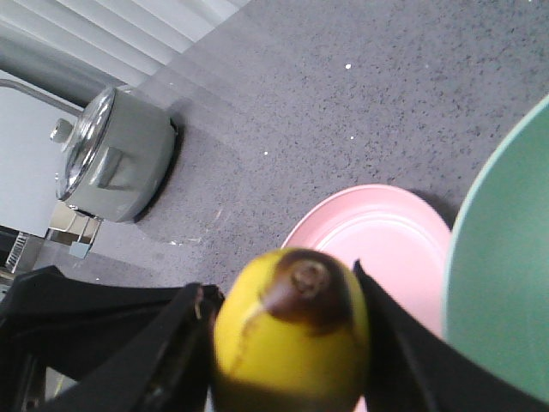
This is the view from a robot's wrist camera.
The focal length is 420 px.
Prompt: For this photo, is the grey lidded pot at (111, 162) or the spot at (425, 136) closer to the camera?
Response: spot at (425, 136)

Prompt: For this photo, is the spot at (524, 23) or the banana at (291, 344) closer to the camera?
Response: banana at (291, 344)

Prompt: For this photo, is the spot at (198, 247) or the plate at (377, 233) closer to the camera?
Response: plate at (377, 233)

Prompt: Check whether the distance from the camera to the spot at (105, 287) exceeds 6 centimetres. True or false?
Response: true

